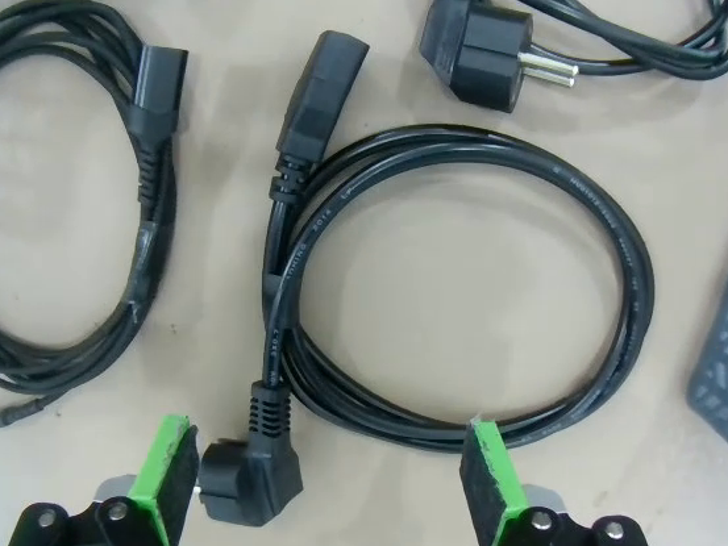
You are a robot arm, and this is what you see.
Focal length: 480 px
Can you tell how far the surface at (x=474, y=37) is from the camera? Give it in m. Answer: About 0.136 m from the camera.
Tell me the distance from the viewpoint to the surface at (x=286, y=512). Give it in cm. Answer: I'd estimate 21.2 cm.
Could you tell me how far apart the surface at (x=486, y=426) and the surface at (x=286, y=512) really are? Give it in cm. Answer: Around 13.0 cm, point to point.
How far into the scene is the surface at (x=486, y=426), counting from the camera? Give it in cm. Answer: About 13.2 cm from the camera.
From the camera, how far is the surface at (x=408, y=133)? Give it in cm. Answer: 16.7 cm, roughly.
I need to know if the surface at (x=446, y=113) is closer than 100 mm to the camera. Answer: No.
